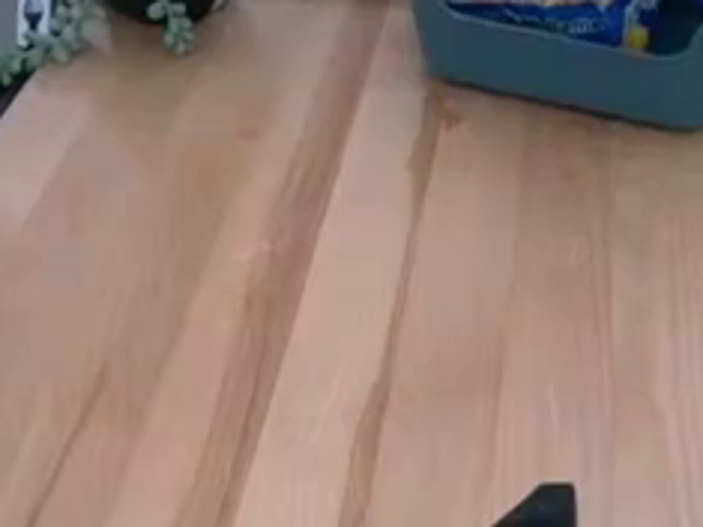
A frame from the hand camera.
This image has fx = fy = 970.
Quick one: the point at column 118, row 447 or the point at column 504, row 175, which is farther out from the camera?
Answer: the point at column 504, row 175
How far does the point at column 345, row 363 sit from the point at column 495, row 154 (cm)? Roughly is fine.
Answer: 16 cm
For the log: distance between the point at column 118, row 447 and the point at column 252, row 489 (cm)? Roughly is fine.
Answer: 6 cm
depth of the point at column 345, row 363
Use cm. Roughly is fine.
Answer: 42 cm
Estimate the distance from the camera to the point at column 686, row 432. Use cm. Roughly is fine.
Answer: 37 cm
